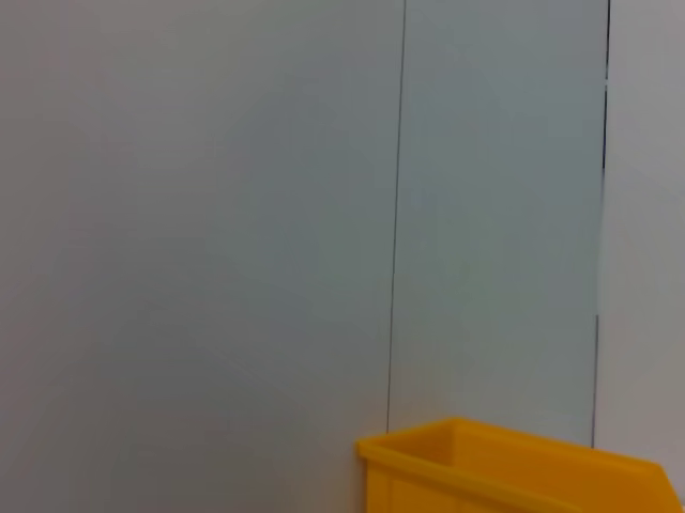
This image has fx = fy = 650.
Can you tell how far the yellow bin at (514, 469) is from the camera?
558 millimeters.
Where along the depth axis is the spot at pixel (324, 469), counting from the camera?
497 millimeters.
Tell me the depth offset from the spot at pixel (135, 214) to the spot at pixel (293, 347).
89 millimeters.
Give the depth of the spot at pixel (655, 113) relative to the camera.
788 millimeters.
Guess how far the spot at pixel (193, 52) is from the lens.
413 millimeters.
